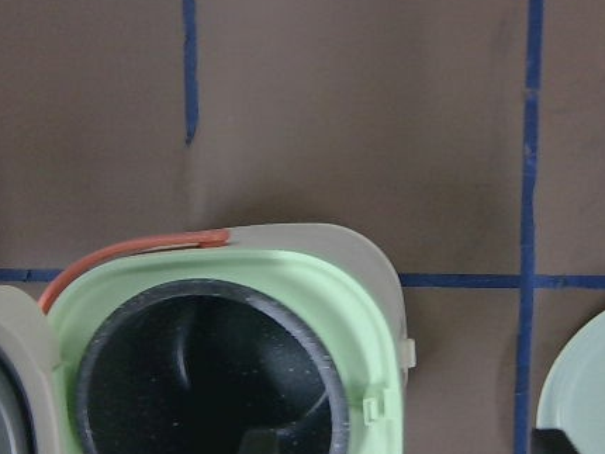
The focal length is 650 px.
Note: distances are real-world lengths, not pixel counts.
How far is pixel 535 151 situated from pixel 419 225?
0.314 feet

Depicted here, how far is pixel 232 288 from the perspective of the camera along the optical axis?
0.999 feet

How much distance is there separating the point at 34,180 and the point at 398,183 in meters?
0.278

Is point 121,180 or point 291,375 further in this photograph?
point 121,180

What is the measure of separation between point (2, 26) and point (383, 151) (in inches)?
11.80

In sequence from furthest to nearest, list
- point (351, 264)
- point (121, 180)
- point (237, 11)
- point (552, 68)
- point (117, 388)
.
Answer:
1. point (121, 180)
2. point (237, 11)
3. point (552, 68)
4. point (117, 388)
5. point (351, 264)

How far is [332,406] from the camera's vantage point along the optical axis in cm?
30.2

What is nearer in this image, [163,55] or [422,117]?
[422,117]

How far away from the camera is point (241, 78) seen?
474 millimetres

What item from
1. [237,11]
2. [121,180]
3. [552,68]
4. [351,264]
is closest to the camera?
[351,264]

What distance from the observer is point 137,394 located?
377mm

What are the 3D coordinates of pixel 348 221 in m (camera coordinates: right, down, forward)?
(0.033, -0.004, 0.472)

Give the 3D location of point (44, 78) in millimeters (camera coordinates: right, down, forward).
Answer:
(-192, -111, 503)

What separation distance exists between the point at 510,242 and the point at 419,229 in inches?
2.54

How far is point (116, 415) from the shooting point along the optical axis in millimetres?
357

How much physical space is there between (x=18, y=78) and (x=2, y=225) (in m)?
0.115

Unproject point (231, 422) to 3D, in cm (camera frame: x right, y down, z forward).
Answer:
(-4.6, 12.9, 43.6)

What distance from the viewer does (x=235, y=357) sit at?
1.448 feet

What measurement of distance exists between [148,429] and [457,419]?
0.745 feet

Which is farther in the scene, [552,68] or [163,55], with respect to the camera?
[163,55]

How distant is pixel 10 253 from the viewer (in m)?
0.529

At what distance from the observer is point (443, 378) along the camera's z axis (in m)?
0.475

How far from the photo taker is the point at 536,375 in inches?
18.18
